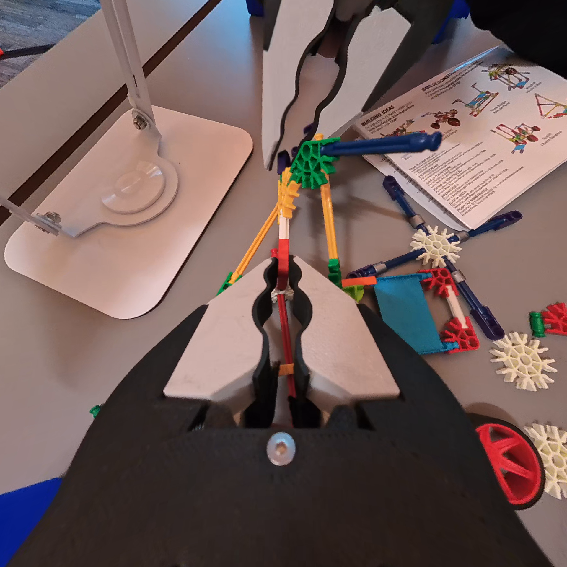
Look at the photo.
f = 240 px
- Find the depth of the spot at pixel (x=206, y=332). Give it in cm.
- Approximately 8.2 cm.
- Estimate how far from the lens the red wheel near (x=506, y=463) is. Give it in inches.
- The camera is 5.5 in from the red wheel near (x=506, y=463).
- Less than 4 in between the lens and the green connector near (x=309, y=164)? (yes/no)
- no
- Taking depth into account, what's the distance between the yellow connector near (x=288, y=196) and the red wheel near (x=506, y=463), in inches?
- The distance is about 8.0 in.
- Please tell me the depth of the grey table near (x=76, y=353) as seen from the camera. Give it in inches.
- I'd estimate 7.3 in.
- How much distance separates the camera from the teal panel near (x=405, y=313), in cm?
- About 17.7 cm.
